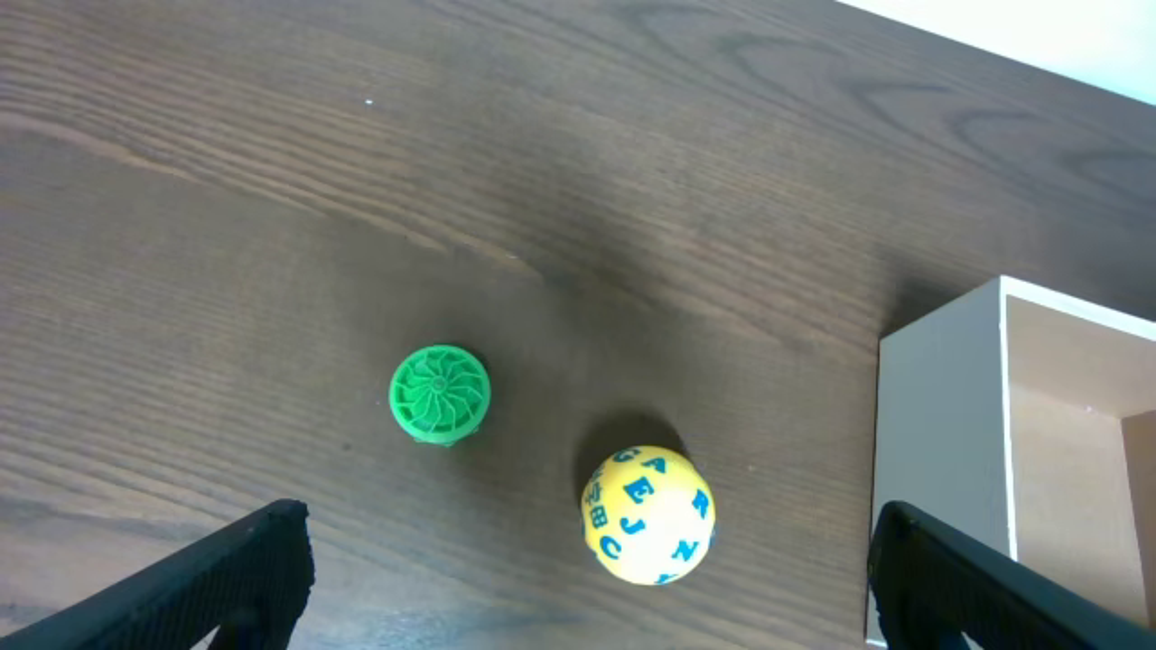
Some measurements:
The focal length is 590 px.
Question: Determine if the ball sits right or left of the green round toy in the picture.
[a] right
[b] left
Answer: [a]

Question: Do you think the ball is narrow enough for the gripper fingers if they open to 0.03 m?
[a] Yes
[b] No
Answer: [b]

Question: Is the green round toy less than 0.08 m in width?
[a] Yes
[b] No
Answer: [a]

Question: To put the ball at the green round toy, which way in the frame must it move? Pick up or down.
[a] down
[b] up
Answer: [b]

